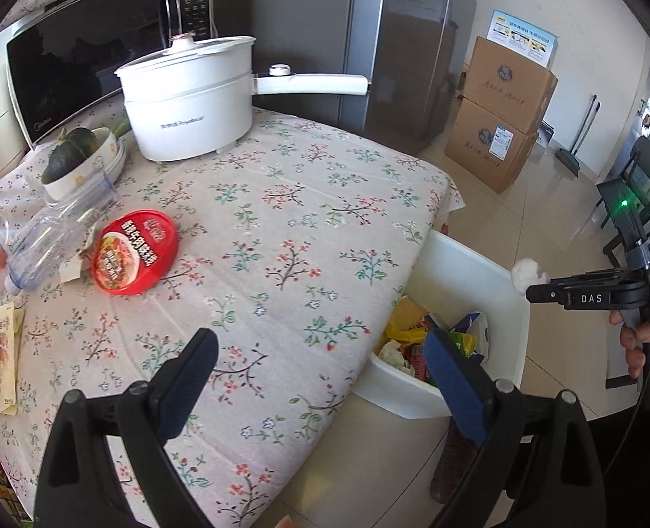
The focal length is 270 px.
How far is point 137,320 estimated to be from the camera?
205 mm

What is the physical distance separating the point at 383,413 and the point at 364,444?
2.85 inches

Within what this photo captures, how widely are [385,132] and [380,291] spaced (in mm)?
557

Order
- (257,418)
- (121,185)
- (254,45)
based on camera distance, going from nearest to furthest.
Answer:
(257,418) → (121,185) → (254,45)

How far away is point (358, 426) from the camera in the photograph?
0.43 m

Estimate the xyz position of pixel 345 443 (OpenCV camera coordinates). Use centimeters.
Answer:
(3.9, 33.2, 40.9)

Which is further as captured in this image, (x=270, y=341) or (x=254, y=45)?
(x=254, y=45)

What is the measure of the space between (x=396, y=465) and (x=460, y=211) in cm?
78.6

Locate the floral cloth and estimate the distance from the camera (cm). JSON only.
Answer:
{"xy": [288, 229], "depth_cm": 28.5}

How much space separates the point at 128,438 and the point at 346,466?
480 millimetres

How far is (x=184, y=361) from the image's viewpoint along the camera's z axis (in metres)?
0.08

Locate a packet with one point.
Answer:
(1, 354)

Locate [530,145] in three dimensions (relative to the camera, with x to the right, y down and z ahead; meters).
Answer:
(0.913, -0.514, 0.822)

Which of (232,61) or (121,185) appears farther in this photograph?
(121,185)

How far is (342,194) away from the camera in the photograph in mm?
327

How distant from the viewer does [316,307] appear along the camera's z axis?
0.23 metres

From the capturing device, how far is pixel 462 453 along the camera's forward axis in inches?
13.08

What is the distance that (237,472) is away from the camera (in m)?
0.14

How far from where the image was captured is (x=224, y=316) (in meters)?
0.22
